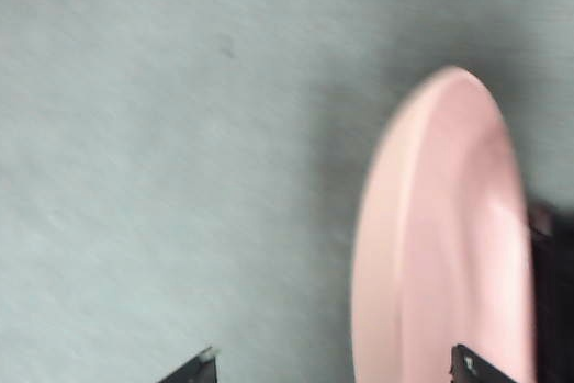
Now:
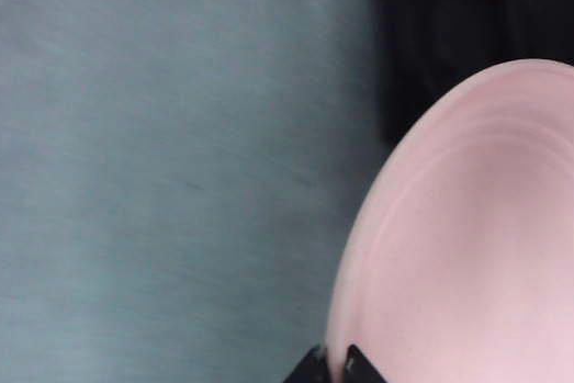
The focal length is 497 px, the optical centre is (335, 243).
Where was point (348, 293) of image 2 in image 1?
moved
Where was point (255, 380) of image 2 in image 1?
out of view
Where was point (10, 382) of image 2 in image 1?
out of view
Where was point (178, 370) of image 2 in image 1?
out of view
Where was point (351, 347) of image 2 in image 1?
on the gripper
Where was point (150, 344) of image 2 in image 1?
out of view
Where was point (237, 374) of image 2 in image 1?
out of view
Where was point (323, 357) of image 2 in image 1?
on the gripper
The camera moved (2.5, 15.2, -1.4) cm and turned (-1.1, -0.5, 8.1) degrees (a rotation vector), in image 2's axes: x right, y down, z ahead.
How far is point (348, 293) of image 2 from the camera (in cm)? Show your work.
Match in image 1: it moved, so can't triangulate
Depth by eye ~ 14.6 cm
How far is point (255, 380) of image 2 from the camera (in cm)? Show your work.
Match in image 1: out of view, so can't triangulate
Depth by eye ~ 31.9 cm
